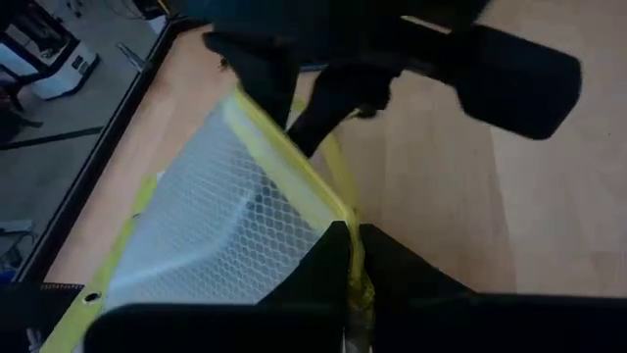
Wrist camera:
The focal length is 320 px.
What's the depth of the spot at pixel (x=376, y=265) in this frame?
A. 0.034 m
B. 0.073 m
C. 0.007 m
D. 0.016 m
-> B.
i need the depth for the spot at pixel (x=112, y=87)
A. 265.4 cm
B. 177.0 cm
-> A.
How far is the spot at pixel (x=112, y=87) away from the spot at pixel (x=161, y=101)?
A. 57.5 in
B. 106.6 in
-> B.
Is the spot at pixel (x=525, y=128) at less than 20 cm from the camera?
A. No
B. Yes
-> B.
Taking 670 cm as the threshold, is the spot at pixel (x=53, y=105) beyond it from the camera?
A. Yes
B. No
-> B.
